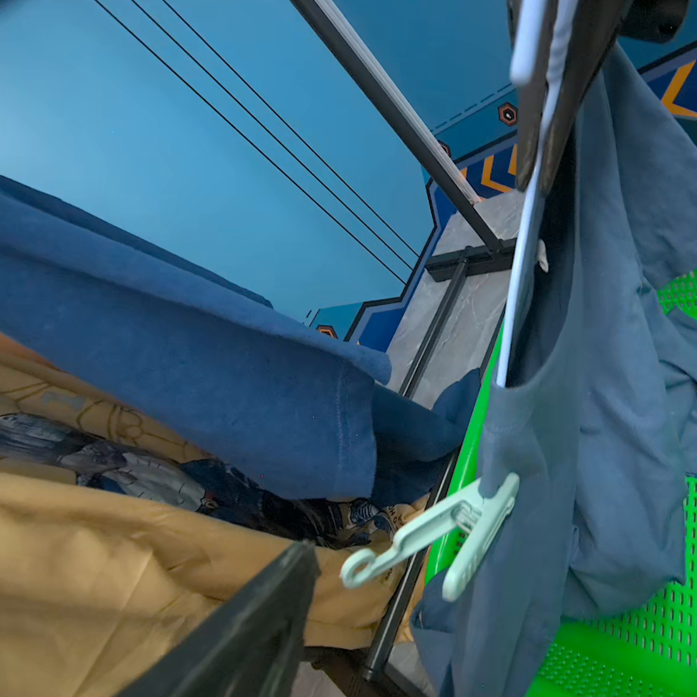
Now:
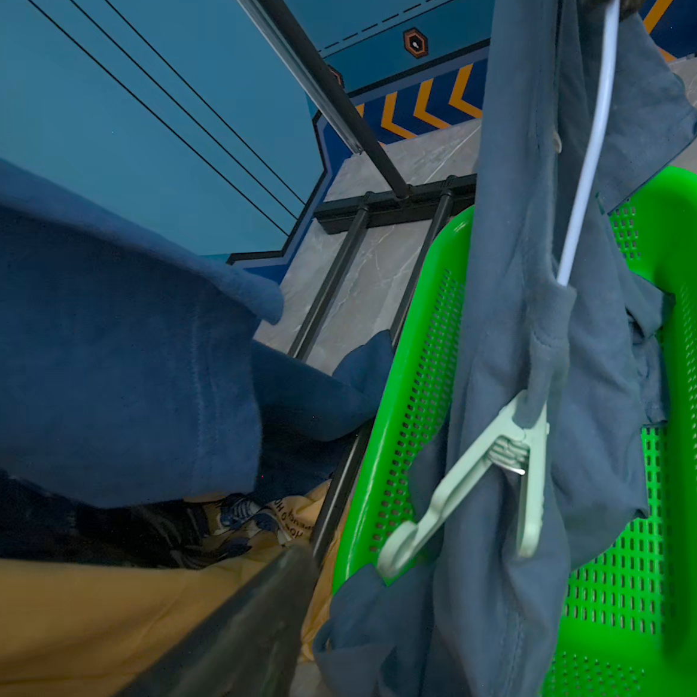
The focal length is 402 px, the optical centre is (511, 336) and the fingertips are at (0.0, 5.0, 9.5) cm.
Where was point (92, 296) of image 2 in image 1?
[286, 368]
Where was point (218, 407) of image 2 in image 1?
[350, 438]
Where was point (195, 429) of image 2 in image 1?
[337, 452]
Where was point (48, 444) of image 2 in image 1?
[263, 456]
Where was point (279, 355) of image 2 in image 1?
[393, 393]
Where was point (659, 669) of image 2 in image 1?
out of view
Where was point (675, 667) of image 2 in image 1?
out of view
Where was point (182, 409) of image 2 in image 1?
[330, 439]
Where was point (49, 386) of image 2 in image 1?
[265, 423]
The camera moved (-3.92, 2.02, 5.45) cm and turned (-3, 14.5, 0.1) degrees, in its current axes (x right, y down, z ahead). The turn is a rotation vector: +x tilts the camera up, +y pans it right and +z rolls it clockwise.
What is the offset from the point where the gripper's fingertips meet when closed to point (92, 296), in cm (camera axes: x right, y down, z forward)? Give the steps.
Same point in image 1: (286, 368)
Lens distortion: small, but non-square pixels can throw off triangulation
Estimated depth ≈ 14.1 cm
Right of the camera = (x - centre x) * depth / focal length = (92 - 511) * 14.1 / 402 = -14.7 cm
Down from the camera = (y - centre y) * depth / focal length = (296 - 336) * 14.1 / 402 = -1.4 cm
Offset = (right, down, depth) - fingertips = (-14.7, -1.4, 14.1) - (0.0, 5.0, 9.5) = (-14.7, -6.4, 4.6) cm
Between the fingers? no
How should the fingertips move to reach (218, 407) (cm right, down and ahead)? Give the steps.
Same point in image 1: (350, 438)
Lens distortion: small, but non-square pixels can throw off triangulation
Estimated depth ≈ 17.4 cm
Right of the camera ≈ -12.7 cm
Down from the camera ≈ 2.9 cm
Offset = (right, down, depth) - fingertips = (-12.7, 2.9, 17.4) - (0.0, 5.0, 9.5) = (-12.7, -2.1, 7.9) cm
Between the fingers? no
